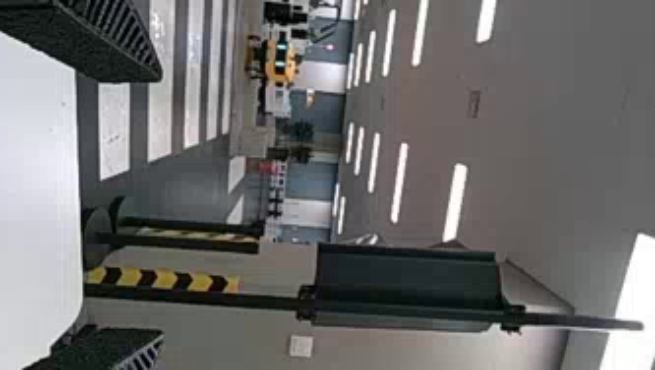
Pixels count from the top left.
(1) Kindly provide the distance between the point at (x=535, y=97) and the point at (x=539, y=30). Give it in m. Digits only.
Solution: 0.5
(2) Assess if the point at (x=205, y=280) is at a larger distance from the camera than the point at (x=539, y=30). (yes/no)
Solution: No
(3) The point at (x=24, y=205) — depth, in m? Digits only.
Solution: 0.5
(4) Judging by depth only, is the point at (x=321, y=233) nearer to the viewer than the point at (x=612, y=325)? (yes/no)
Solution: No
